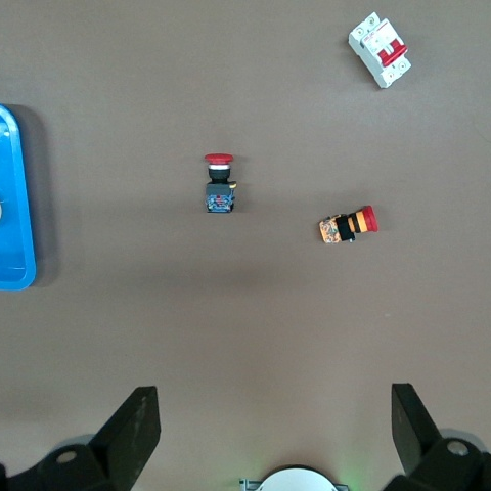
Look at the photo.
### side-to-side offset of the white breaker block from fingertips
right 9.8 cm

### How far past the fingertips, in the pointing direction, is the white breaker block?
~31.6 cm

